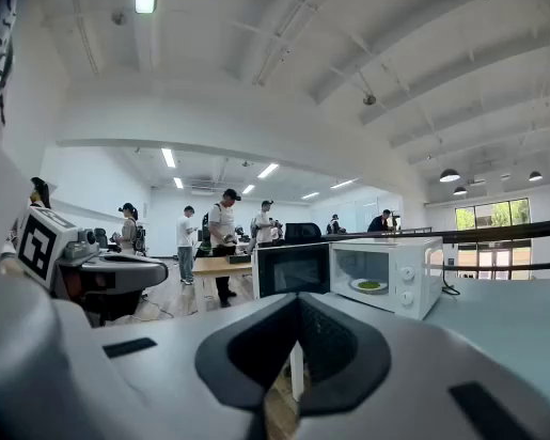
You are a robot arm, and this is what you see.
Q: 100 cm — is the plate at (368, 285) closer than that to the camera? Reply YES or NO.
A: YES
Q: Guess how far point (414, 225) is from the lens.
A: About 407 cm.
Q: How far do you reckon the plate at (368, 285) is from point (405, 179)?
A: Straight line: 499 cm.
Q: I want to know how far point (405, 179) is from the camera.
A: Approximately 382 cm.
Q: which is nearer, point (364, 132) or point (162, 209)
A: Point (364, 132) is nearer the lens.
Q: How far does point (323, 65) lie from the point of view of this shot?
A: 182 cm from the camera.
